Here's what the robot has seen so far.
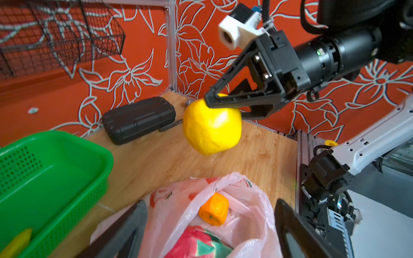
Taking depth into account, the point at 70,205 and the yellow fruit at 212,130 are 31cm apart.
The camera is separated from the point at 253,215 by 33cm.
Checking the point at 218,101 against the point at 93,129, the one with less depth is the point at 218,101.
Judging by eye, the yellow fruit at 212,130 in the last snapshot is 17cm from the camera.
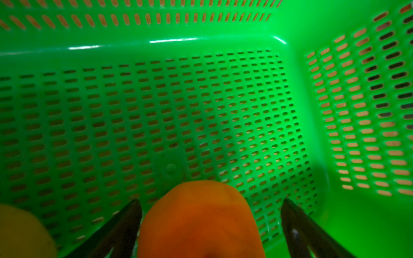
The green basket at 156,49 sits 12cm from the camera.
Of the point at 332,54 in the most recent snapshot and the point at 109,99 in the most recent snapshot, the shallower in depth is the point at 109,99 in the most recent snapshot.
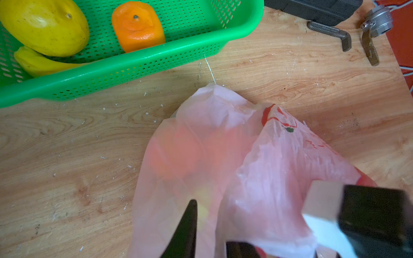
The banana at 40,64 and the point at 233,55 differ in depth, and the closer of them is the banana at 40,64.
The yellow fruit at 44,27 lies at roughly 17cm from the camera.
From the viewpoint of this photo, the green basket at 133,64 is 16cm away.
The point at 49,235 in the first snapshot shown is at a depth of 25cm.
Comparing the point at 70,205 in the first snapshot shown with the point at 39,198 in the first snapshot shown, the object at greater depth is the point at 39,198 in the first snapshot shown.
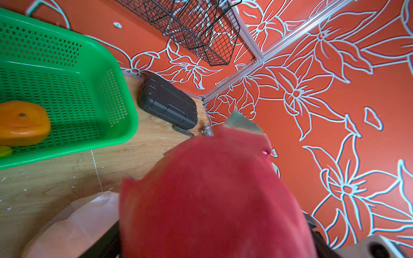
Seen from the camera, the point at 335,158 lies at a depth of 58cm.
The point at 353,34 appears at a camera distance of 57cm.
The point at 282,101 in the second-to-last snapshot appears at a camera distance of 30cm.
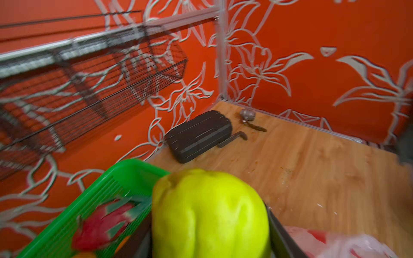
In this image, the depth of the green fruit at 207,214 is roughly 6cm.
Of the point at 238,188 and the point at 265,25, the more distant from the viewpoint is the point at 265,25.
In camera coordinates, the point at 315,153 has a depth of 50cm.
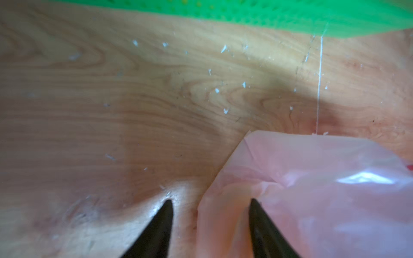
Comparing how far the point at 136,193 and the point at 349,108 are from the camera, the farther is the point at 349,108.
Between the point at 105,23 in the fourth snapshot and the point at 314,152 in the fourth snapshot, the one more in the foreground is the point at 105,23 in the fourth snapshot.
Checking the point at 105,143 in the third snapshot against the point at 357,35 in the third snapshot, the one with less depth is the point at 105,143 in the third snapshot.
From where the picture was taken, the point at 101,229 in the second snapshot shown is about 7cm away.
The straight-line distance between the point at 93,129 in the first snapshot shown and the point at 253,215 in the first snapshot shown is 63cm.
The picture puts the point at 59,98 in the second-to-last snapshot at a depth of 33cm.
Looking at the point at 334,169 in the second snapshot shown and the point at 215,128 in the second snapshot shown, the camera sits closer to the point at 215,128 in the second snapshot shown.
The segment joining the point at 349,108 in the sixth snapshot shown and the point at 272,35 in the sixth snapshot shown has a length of 16cm.
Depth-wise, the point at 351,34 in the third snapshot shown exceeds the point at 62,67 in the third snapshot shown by 20cm.
